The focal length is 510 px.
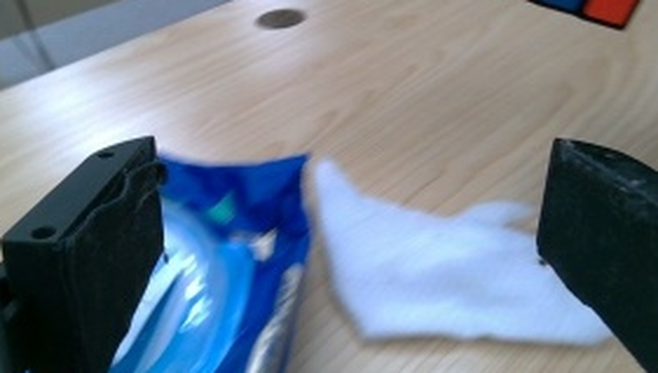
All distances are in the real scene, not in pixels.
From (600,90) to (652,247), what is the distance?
0.322 m

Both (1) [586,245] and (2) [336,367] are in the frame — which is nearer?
(1) [586,245]

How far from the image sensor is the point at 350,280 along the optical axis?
24.5 centimetres

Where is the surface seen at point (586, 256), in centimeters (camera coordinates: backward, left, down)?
(-8.9, -4.3, 1.2)

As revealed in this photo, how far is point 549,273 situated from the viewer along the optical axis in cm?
24.2

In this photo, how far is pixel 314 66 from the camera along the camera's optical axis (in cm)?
40.9

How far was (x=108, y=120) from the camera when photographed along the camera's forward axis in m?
0.368

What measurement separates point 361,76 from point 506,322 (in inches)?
8.92

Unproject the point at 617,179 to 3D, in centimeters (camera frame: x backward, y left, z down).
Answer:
(-8.1, -4.5, -0.1)

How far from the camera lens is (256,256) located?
221 millimetres

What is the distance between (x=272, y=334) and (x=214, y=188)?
106 millimetres

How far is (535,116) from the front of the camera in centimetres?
33.6

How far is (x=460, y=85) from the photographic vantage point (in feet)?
1.219

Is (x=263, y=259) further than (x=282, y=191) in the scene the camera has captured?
No

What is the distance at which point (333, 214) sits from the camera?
10.99 inches

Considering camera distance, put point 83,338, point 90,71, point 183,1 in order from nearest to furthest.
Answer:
point 83,338
point 90,71
point 183,1

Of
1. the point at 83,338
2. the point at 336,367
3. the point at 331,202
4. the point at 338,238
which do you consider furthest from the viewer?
the point at 331,202

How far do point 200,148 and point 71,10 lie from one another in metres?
1.375

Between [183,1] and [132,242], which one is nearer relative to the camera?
[132,242]

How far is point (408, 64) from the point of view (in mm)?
402

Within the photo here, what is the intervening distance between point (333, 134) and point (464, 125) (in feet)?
0.280

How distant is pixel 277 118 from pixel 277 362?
21.2cm

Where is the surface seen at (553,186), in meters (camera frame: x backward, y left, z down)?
(-0.095, -0.041, 0.000)
